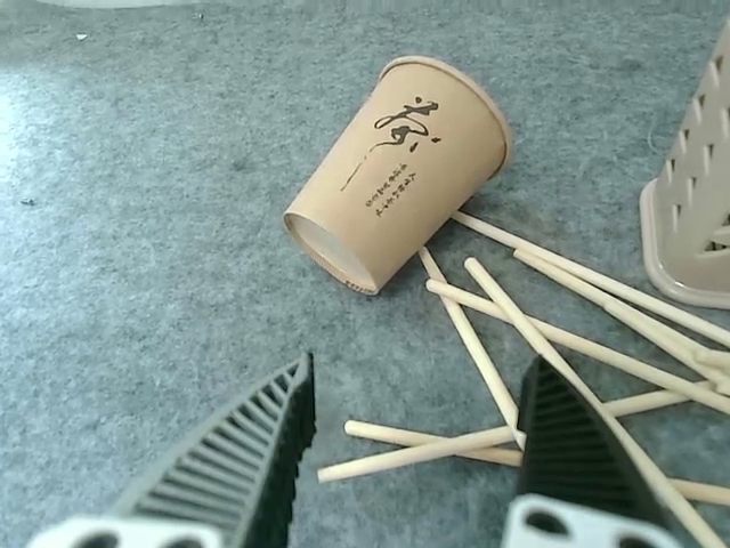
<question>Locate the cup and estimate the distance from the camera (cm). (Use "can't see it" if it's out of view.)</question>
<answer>[399, 171], 18.9 cm</answer>
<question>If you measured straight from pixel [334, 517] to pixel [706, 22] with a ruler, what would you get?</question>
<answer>31.0 cm</answer>
